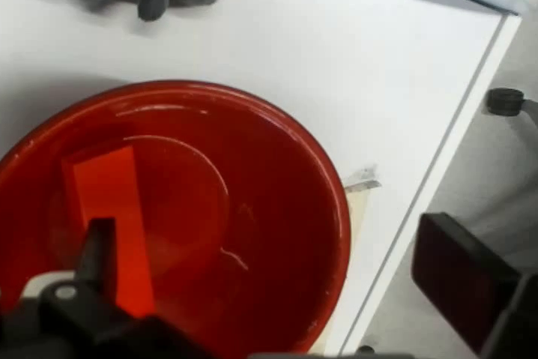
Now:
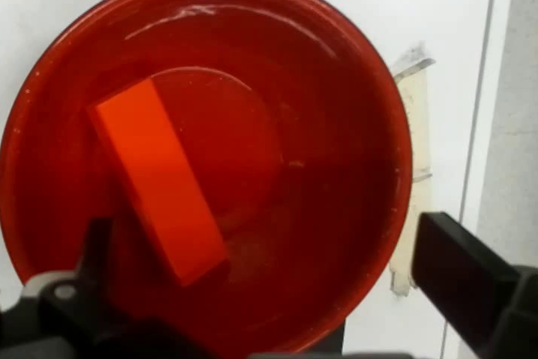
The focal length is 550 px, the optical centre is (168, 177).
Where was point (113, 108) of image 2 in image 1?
[88, 168]
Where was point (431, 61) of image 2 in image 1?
[378, 183]
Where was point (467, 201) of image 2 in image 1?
[366, 303]
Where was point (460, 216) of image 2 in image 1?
[357, 314]
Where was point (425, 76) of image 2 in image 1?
[368, 196]
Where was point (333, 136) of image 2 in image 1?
[280, 241]
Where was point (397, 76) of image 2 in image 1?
[347, 191]
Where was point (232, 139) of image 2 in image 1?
[188, 212]
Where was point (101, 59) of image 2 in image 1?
[92, 124]
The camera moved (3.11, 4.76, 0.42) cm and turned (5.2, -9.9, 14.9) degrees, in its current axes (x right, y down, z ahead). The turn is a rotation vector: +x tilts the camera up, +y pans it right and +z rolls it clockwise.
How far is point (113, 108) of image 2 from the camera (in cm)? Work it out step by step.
In image 1: (88, 168)
Lens distortion: small
Without the rotation = (88, 168) rotated by (-5.2, 9.9, -14.9) degrees = (189, 226)
Parallax in y = 226 - 108 = 118 px
Pixels from centre = 226 - 177 = 49 px
Depth = (focal length × move down - pixels from centre × move ahead) / parallax = (550 × 4.76 - 49 × 0.42) / 118 = (2618 - 20.58) / 118 = 2597.42 / 118 = 22.0 cm
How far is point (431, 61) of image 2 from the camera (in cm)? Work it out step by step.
In image 1: (378, 183)
Lens distortion: small
Without the rotation = (378, 183) rotated by (-5.2, 9.9, -14.9) degrees = (495, 163)
Parallax in y = 163 - 61 = 102 px
Pixels from centre = 163 - 177 = -14 px
Depth = (focal length × move down - pixels from centre × move ahead) / parallax = (550 × 4.76 - (-14) × 0.42) / 102 = (2618 - (-5.88)) / 102 = 2623.88 / 102 = 25.7 cm
